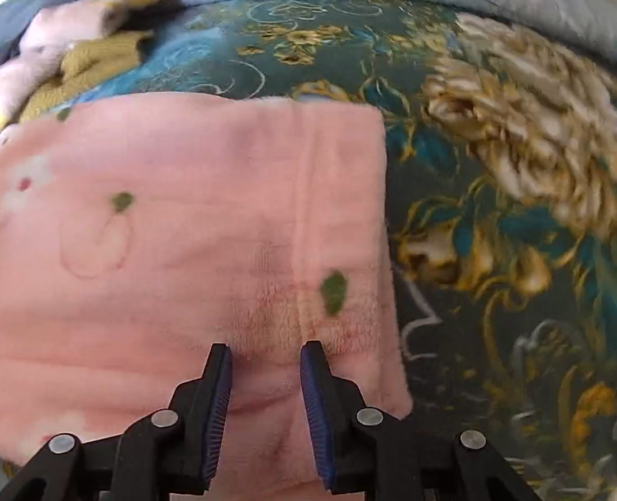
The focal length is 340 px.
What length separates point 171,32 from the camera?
0.388 meters

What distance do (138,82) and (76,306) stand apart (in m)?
0.309

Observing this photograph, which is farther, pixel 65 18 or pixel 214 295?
pixel 65 18

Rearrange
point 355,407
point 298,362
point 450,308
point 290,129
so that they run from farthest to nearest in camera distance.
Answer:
point 450,308 > point 290,129 > point 298,362 > point 355,407

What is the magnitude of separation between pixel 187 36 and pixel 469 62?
35.7cm

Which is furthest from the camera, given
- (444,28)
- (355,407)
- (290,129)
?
(444,28)

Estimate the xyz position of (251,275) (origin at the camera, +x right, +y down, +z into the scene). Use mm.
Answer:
(-20, 9, 122)

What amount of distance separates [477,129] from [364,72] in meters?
0.121

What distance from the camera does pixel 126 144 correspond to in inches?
5.69

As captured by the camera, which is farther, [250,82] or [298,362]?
[250,82]

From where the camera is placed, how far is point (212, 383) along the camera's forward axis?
0.089m

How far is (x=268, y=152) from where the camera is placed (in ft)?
0.461

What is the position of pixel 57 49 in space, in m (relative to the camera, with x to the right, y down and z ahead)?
(-0.318, -0.275, 0.305)

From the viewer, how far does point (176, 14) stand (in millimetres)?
426

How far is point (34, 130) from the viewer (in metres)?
0.158

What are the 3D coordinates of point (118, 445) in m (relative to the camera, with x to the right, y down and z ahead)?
(-0.040, 0.043, 0.058)

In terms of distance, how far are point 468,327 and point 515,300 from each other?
0.039 meters

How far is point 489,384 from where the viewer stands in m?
0.157

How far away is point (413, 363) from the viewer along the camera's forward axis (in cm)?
16.7

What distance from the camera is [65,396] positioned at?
10.5 cm

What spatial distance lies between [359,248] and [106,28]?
404mm

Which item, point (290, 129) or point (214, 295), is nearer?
point (214, 295)

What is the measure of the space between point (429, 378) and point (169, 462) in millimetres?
139
